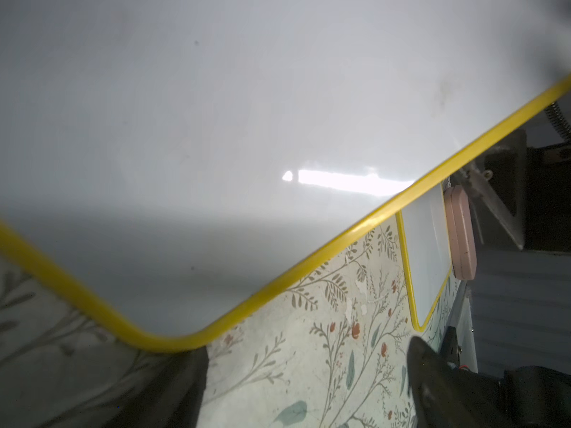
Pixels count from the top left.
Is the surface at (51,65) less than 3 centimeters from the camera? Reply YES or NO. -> NO
